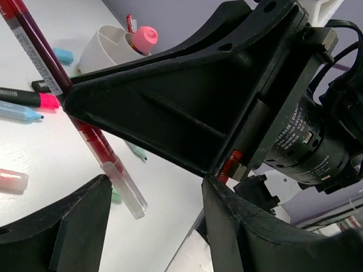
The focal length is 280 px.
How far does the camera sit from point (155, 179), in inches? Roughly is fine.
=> I'd estimate 21 in.
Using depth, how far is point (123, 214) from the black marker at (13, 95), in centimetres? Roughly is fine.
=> The distance is about 25 cm.
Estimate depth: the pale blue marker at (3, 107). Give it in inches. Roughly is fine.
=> Roughly 15 in from the viewpoint.
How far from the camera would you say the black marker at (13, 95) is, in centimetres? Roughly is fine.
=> Its depth is about 40 cm.
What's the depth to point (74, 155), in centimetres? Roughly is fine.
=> 44 cm, roughly.
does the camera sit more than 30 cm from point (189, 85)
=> Nope
